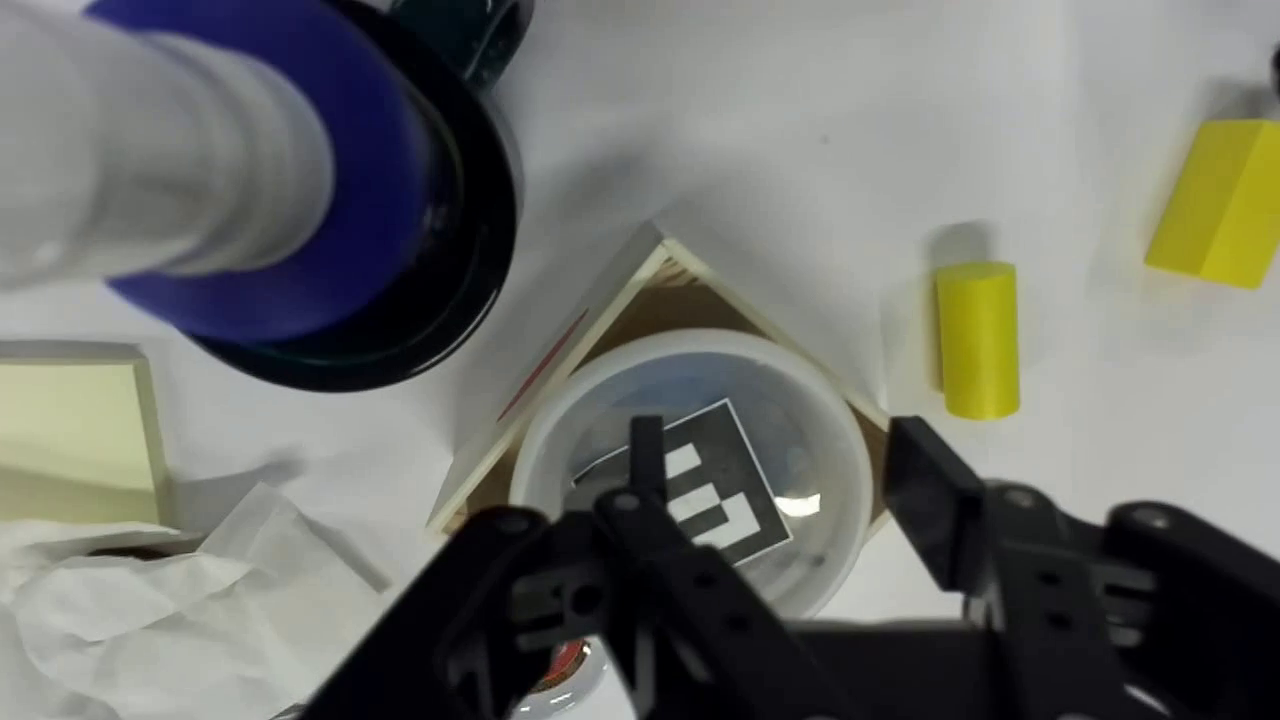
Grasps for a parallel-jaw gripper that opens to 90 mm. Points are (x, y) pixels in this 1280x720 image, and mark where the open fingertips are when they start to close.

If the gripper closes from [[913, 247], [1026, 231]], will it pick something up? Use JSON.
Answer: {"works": false, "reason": "slips"}

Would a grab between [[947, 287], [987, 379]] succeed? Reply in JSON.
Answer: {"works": false, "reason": "too_narrow"}

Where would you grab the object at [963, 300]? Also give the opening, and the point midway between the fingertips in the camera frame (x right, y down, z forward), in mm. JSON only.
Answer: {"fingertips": [[913, 343], [1021, 325]], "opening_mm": 47, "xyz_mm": [137, -13, 312]}

